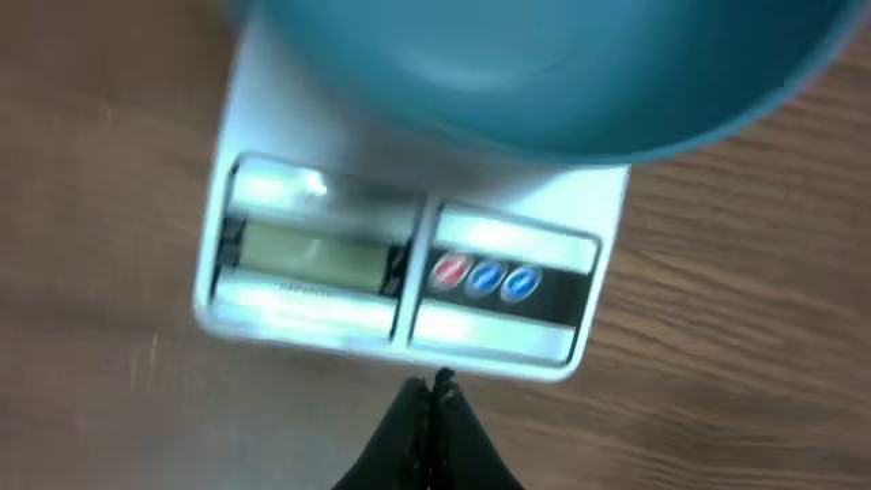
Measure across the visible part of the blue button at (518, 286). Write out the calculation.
Real size ≈ 1.7 cm
Opposite edges: (506, 301), (533, 269)
Size in pixels = √((533 − 506)² + (301 − 269)²) = 42 px
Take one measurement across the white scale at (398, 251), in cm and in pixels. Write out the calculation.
Real size ≈ 15.2 cm
Opposite edges: (212, 170), (608, 258)
Size in pixels = √((608 − 212)² + (258 − 170)²) = 406 px
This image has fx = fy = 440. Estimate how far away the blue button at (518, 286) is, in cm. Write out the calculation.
Depth = focal length × real size ÷ size in pixels = 440 × 1.7 ÷ 42 = 17.8 cm
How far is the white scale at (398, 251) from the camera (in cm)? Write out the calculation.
Depth = focal length × real size ÷ size in pixels = 440 × 15.2 ÷ 406 = 16.5 cm
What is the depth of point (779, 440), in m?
0.218
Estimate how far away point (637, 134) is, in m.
0.108
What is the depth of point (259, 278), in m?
0.159
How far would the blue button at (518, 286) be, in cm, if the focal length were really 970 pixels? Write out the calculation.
Depth = focal length × real size ÷ size in pixels = 970 × 1.7 ÷ 42 = 39.3 cm
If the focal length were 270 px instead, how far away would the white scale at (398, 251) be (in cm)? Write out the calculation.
Depth = focal length × real size ÷ size in pixels = 270 × 15.2 ÷ 406 = 10.1 cm
